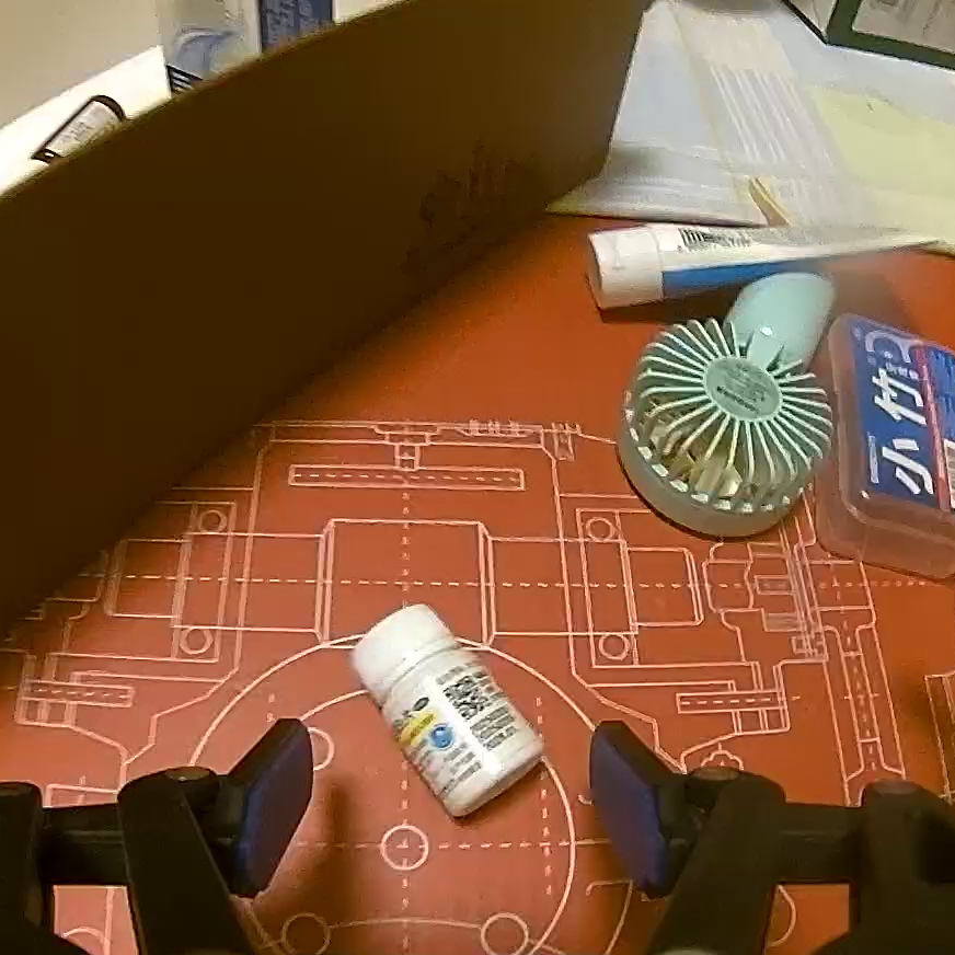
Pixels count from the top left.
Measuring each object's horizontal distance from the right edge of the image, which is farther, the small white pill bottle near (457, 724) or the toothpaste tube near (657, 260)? The small white pill bottle.
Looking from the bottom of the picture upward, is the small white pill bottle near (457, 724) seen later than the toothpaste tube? No.
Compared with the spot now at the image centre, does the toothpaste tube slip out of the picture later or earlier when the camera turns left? Earlier.
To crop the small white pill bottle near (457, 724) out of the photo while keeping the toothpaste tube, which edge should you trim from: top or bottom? Bottom.
